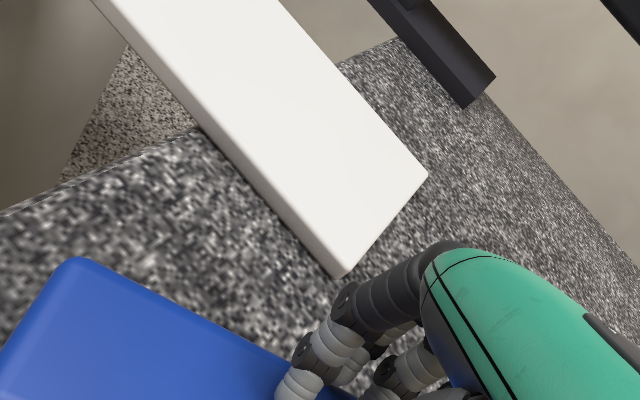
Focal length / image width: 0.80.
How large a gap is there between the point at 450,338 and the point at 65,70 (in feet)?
2.75

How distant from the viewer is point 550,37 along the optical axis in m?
1.95

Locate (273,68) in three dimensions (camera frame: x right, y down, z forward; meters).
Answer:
(-0.034, -0.095, 0.372)

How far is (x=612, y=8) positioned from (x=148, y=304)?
0.51 metres

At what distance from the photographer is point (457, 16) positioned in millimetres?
2079

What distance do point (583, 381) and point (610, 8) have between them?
1.720 ft

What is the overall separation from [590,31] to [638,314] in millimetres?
1614

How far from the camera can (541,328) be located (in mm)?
96

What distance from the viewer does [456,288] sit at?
11.7 centimetres

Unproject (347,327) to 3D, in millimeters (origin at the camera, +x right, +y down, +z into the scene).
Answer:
(9, 43, 174)

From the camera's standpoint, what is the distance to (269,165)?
0.31 m

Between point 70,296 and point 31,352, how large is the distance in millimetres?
21

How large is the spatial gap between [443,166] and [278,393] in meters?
0.35

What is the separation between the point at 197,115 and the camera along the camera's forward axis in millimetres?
314

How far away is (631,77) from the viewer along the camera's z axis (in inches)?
74.16

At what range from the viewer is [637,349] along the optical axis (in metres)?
0.10

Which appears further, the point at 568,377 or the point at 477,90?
the point at 477,90

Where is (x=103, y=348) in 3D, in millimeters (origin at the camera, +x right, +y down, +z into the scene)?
(-69, 48, 166)

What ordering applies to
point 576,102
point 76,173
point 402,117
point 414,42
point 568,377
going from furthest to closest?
point 576,102
point 76,173
point 414,42
point 402,117
point 568,377

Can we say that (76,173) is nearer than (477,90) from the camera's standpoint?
No

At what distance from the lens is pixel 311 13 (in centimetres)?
237.0

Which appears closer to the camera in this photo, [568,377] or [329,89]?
[568,377]

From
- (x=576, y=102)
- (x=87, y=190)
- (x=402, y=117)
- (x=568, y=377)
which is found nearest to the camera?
(x=568, y=377)
